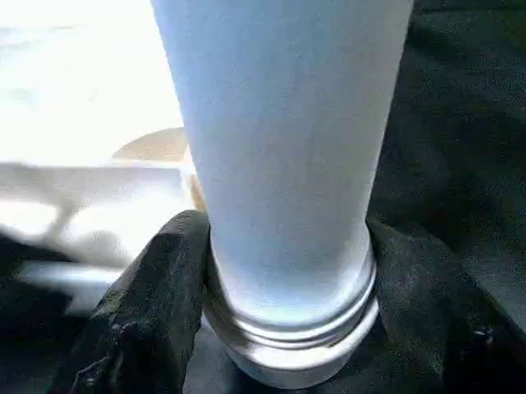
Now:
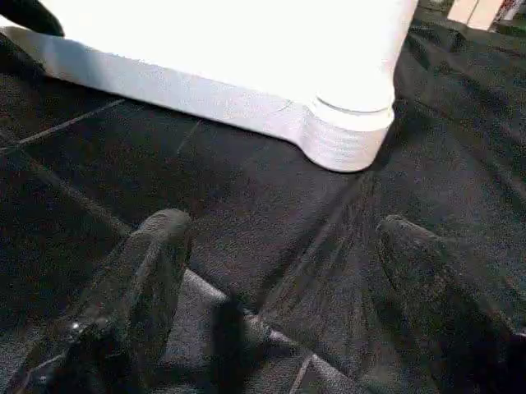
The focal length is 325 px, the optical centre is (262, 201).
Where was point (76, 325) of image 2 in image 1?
on the gripper
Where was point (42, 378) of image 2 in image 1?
on the gripper
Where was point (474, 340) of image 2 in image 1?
on the gripper
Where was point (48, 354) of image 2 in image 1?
on the gripper
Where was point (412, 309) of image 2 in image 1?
on the gripper
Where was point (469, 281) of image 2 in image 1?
on the gripper
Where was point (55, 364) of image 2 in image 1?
on the gripper
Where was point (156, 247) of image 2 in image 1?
on the gripper
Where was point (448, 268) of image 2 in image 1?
on the gripper
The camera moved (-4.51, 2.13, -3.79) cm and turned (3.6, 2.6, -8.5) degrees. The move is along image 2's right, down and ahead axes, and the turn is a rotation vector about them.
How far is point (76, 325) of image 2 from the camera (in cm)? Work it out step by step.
Same point in image 1: it moves with the camera, so can't triangulate
Depth by eye ≈ 5.4 cm
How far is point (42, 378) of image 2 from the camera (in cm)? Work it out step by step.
Same point in image 1: it moves with the camera, so can't triangulate
Depth by eye ≈ 4.8 cm
